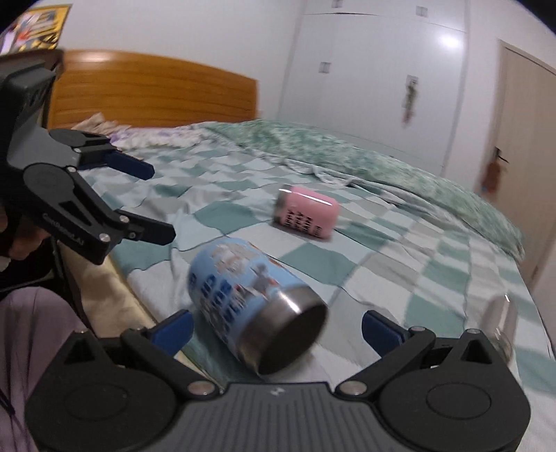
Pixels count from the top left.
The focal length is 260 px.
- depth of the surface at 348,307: 1.0 feet
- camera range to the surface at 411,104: 5.5 feet
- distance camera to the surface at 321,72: 6.7 feet
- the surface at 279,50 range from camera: 6.6 feet
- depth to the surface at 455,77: 4.5 feet
